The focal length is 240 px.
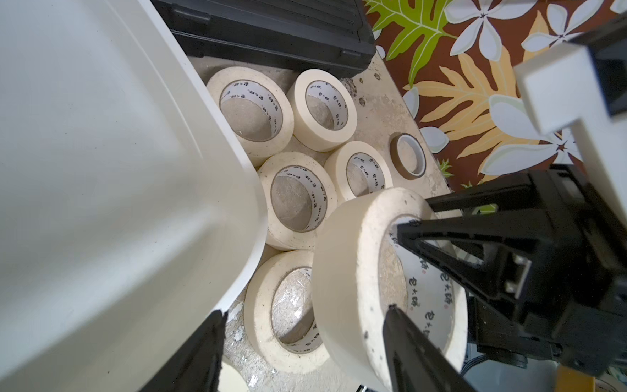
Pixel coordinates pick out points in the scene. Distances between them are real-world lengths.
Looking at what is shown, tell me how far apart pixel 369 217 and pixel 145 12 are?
0.790 feet

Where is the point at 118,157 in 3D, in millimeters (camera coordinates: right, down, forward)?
(-196, -36, 235)

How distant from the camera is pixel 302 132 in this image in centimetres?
34.6

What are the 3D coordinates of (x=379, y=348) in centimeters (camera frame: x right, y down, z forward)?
(3.1, 6.7, 11.5)

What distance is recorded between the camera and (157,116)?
0.257 m

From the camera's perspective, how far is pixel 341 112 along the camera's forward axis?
396 millimetres

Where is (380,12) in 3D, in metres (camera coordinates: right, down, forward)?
(0.167, -0.427, 0.584)

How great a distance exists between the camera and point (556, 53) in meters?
0.100

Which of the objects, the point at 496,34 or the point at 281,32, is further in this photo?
the point at 496,34

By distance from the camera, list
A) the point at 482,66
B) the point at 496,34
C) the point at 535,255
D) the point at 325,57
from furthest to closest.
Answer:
the point at 482,66 > the point at 496,34 > the point at 325,57 > the point at 535,255

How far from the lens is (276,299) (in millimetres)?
290

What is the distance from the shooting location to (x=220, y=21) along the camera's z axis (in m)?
0.263

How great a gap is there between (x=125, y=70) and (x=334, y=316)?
31.2 cm

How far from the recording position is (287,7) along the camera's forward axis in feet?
1.017

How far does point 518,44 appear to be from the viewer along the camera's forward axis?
43.9 centimetres

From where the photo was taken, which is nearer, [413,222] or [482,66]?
[413,222]

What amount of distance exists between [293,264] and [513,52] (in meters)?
0.545

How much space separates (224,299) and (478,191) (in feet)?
0.634

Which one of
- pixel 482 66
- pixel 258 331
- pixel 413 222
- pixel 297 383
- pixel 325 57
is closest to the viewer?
pixel 413 222

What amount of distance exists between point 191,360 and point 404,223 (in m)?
0.145

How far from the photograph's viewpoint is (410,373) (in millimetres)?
79

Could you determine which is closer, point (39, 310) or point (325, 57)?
point (39, 310)

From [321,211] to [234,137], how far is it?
0.155 metres
